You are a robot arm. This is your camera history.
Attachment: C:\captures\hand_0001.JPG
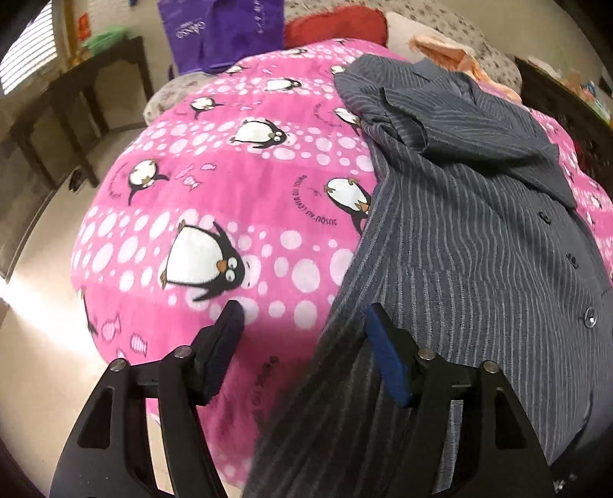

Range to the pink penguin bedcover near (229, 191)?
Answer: 16.1 centimetres.
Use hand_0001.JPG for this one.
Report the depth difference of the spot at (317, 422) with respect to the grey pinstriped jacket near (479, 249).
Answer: -5.4 centimetres.
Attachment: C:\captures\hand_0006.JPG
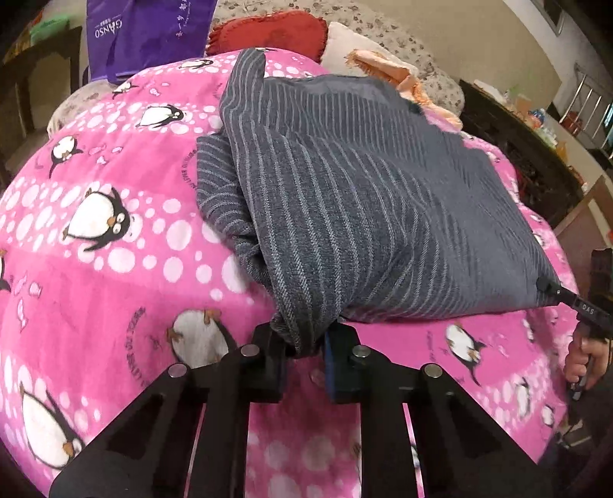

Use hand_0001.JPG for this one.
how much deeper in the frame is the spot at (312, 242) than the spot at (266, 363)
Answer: 4.3 centimetres.
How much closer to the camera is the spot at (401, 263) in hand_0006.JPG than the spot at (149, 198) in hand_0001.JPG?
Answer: 3.6 centimetres.
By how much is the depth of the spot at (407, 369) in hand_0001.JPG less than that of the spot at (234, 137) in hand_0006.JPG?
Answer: 6.2 centimetres.
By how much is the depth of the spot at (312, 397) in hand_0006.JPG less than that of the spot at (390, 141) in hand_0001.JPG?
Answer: 8.2 centimetres.
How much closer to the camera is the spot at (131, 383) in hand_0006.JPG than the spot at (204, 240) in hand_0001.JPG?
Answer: 6.0 centimetres.
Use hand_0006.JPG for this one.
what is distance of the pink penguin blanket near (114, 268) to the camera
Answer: 10.2 centimetres.
